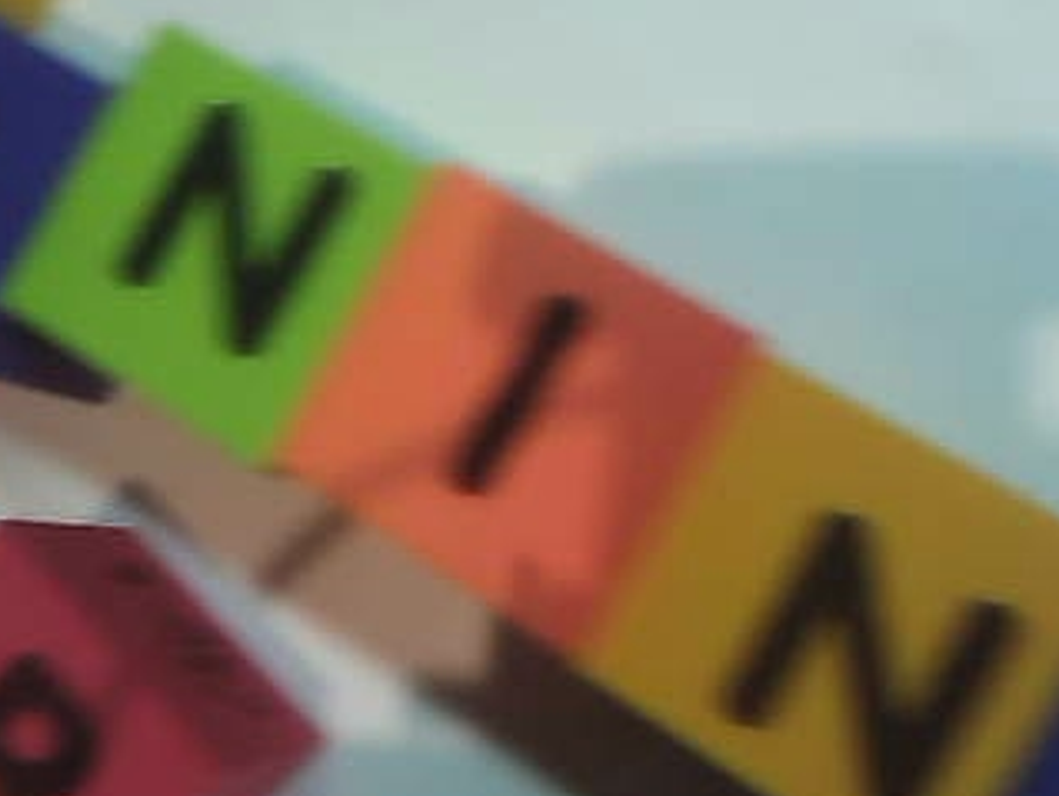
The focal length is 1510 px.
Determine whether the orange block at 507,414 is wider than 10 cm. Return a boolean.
false

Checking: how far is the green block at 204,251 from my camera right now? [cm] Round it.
22 cm

